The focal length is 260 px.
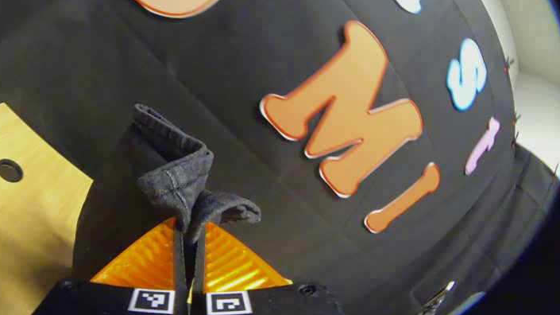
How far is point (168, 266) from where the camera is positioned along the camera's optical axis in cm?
8.8

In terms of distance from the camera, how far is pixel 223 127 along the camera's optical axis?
0.547 meters

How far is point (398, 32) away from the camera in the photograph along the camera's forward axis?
534 millimetres

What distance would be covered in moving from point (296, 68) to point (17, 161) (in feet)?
2.153

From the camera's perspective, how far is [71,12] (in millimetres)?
354

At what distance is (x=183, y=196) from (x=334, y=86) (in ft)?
1.602

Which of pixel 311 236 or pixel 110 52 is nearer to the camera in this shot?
pixel 110 52

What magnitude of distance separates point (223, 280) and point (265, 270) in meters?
0.018

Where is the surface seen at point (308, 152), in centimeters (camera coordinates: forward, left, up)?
(60.1, -6.8, 1.2)

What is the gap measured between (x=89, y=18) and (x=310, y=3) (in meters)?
0.528

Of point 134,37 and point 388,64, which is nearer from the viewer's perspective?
point 134,37

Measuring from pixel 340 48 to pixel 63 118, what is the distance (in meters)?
0.714

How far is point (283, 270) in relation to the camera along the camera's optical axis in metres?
0.808

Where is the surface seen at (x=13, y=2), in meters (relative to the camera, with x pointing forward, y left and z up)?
(0.244, 0.635, 0.427)

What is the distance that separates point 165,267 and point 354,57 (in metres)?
0.570

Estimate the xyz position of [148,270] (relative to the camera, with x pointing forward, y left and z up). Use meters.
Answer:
(0.082, 0.046, -0.053)

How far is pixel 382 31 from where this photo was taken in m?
0.521

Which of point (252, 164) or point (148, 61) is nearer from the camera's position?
point (148, 61)

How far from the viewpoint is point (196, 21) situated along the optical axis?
44.7cm

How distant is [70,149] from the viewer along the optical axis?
0.511m

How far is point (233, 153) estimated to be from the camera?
0.574 m
